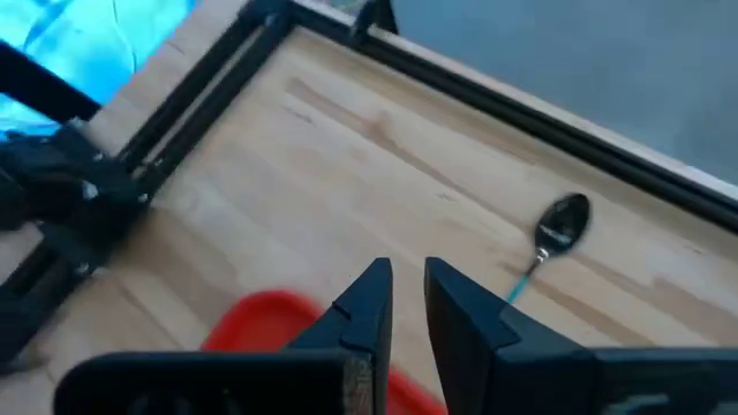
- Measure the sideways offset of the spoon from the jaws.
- Right by 17.3 centimeters.
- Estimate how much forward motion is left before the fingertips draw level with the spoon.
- 23.8 centimeters.
